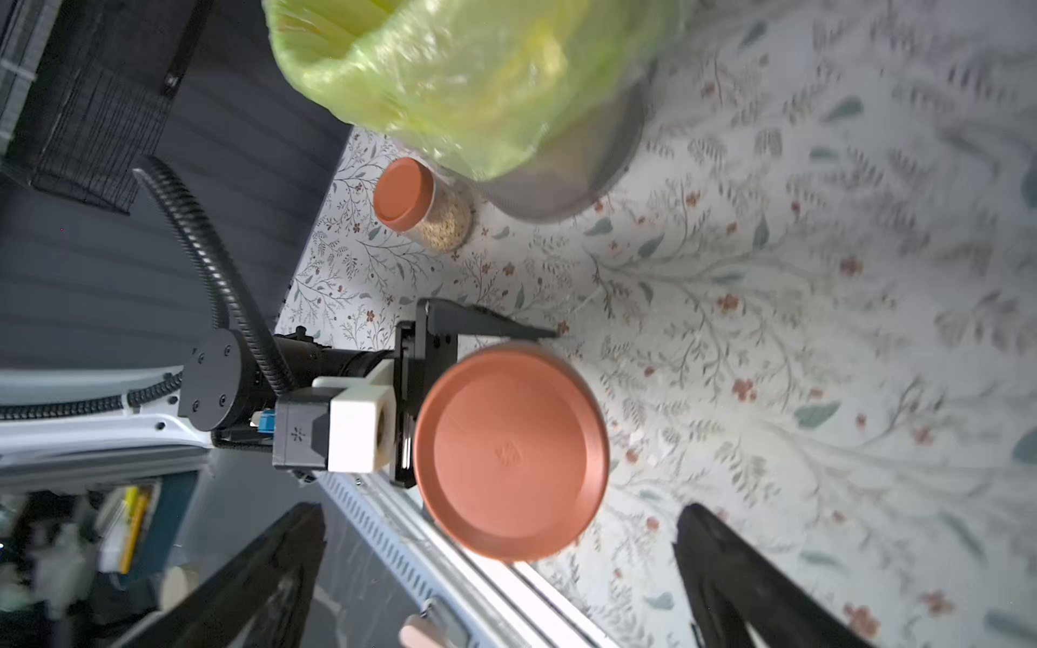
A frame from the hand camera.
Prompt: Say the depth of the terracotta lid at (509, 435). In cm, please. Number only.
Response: 15.0

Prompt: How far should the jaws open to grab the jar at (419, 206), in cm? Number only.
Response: 7.7

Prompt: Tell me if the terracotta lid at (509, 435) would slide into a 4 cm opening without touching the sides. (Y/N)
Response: N

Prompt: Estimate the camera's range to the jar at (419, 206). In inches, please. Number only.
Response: 16.8

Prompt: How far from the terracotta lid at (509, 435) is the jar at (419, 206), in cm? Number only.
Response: 33.8

